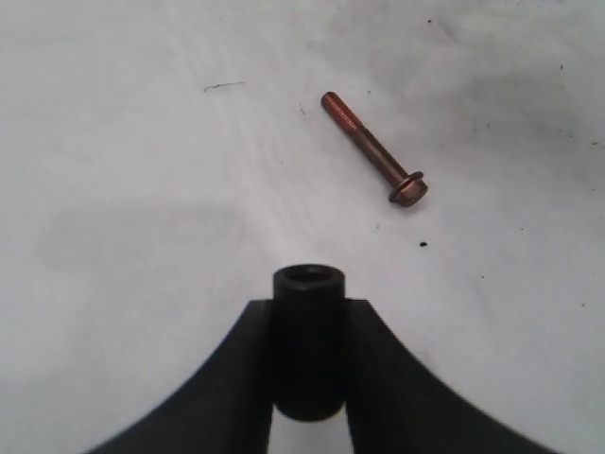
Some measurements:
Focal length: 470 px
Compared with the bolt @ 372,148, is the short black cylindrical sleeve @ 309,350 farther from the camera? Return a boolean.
False

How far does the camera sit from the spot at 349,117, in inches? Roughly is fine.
Approximately 9 inches

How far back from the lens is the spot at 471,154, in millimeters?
Approximately 250 millimeters

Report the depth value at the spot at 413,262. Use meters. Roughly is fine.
Approximately 0.21 meters

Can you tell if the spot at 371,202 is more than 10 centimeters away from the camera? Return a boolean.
True

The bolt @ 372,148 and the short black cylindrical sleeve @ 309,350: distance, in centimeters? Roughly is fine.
Approximately 14 centimeters

